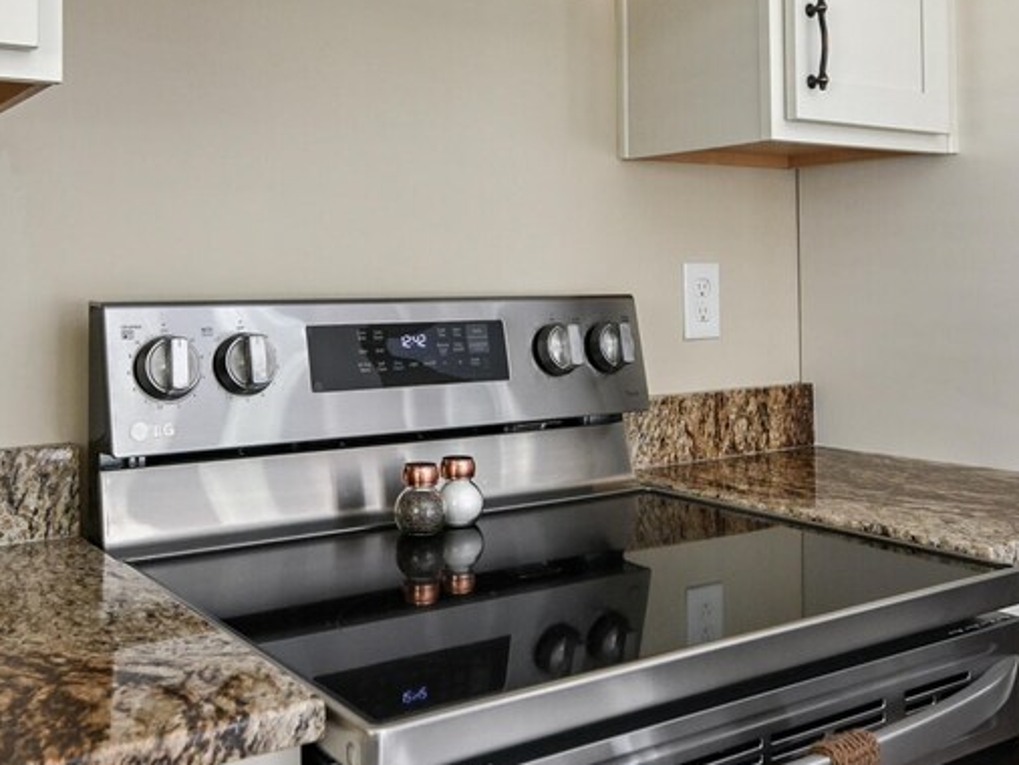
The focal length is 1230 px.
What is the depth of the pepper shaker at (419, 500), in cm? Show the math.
Edges: (419, 461), (419, 538)
Actual span ≈ 9.2 cm
Apparent span = 538 - 461 = 77 px
Depth = focal length × actual span / apparent span = 1230 × 9.2 / 77 = 147.0 cm
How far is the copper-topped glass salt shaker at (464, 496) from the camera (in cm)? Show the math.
Edges: (456, 455), (467, 528)
Actual span ≈ 9.1 cm
Apparent span = √((467 - 456)² + (528 - 455)²) = 74 px
Depth = focal length × actual span / apparent span = 1230 × 9.1 / 74 = 151.3 cm
